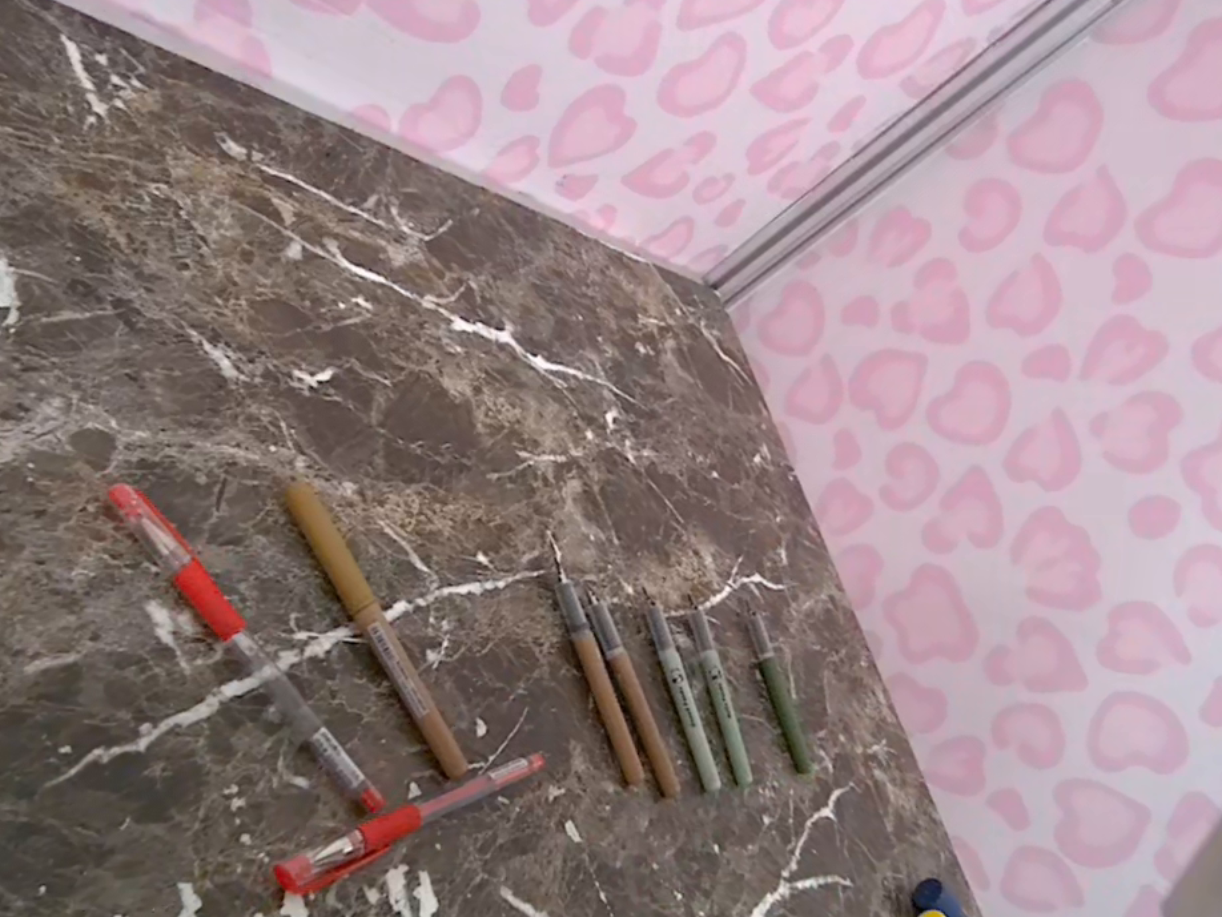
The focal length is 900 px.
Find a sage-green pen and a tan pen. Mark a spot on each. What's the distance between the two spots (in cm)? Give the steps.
Sage-green pen: pixel (700, 631), depth ≈ 59.7 cm
Tan pen: pixel (301, 498), depth ≈ 38.1 cm
Difference in the image plane ≈ 21.1 cm
Depth difference = 59.7 − 38.1 = 21.6 cm
Straight-line distance = √(difference in the image plane² + depth difference²) = √(21.1² + 21.6²) = 30.2 cm
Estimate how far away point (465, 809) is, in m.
0.395
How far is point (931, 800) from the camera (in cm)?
78.9
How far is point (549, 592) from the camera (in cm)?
50.2
